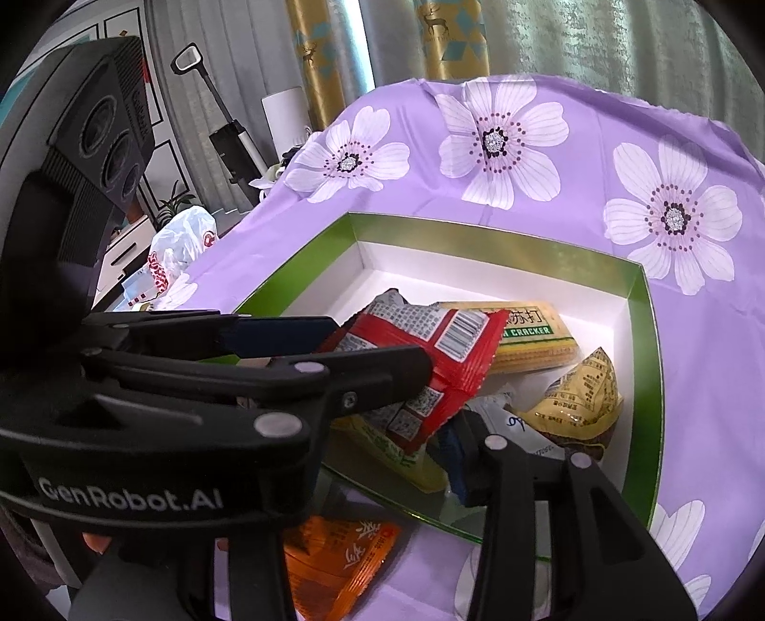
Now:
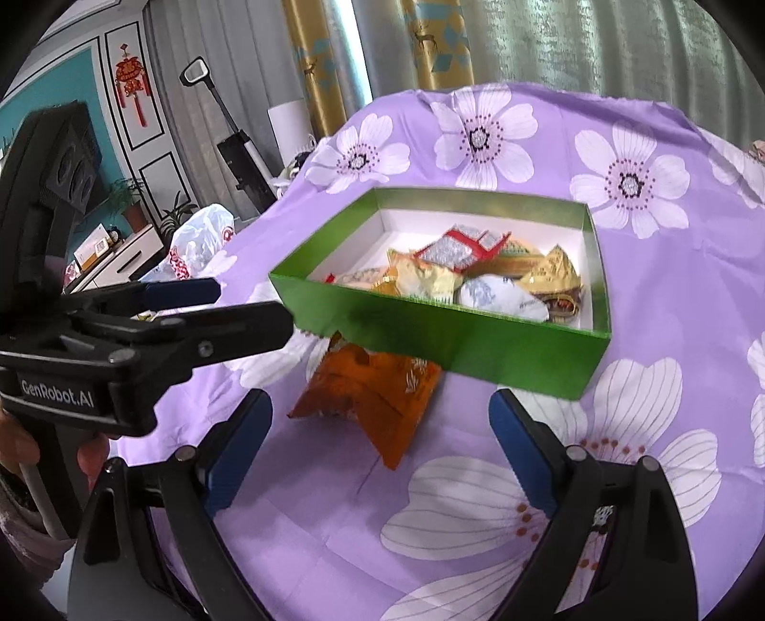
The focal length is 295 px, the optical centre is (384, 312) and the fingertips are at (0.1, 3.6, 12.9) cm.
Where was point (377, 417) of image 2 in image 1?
[306, 596]
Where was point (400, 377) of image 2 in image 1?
[339, 554]
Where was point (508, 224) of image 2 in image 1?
[526, 279]
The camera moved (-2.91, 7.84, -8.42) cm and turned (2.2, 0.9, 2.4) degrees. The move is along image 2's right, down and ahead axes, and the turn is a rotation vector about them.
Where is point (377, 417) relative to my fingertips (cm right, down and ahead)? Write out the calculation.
Match in image 1: (306, 596)
Lens distortion: too large to triangulate
Depth ≈ 16.6 cm
Right of the camera ≈ -0.4 cm
Down from the camera ≈ 6.2 cm
From the fingertips = (right, down, depth) - fingertips = (-0.4, 6.2, 16.6) - (0.1, 3.6, 12.9) = (-0.5, 2.6, 3.7) cm
Between the fingers? no
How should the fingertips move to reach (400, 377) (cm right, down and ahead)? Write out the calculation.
Match in image 1: (339, 554)
Lens distortion: too large to triangulate
Depth ≈ 18.2 cm
Right of the camera = (x - centre x) · depth / focal length = (400 - 384) · 18.2 / 295 = 1.0 cm
Down from the camera = (y - centre y) · depth / focal length = (377 - 312) · 18.2 / 295 = 4.0 cm
From the fingertips = (right, down, depth) - fingertips = (1.0, 4.0, 18.2) - (0.1, 3.6, 12.9) = (0.9, 0.4, 5.3) cm
Between the fingers? no
